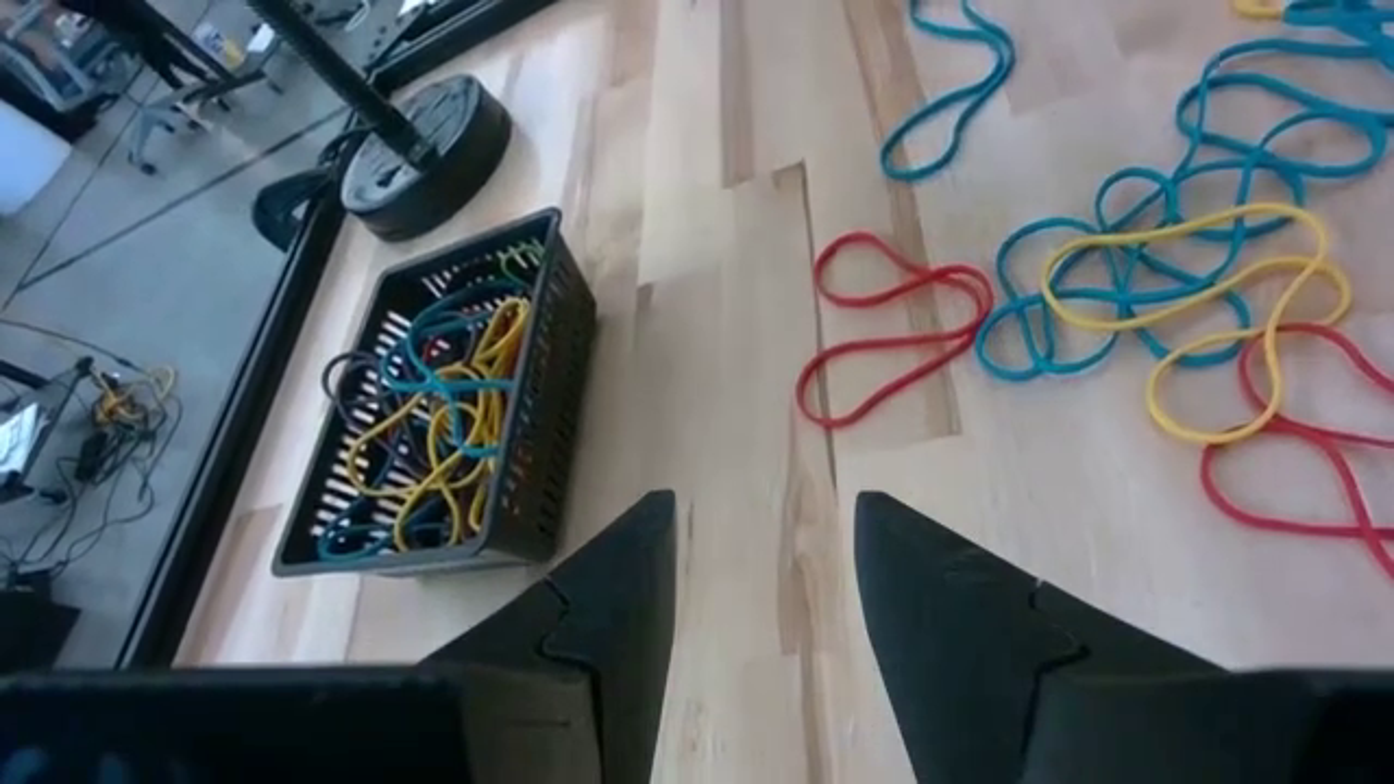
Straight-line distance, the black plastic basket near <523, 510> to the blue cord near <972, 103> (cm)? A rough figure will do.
24

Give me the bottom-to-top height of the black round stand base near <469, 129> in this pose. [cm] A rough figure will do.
3

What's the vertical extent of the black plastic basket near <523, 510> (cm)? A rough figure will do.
5

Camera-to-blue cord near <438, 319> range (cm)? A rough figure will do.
33

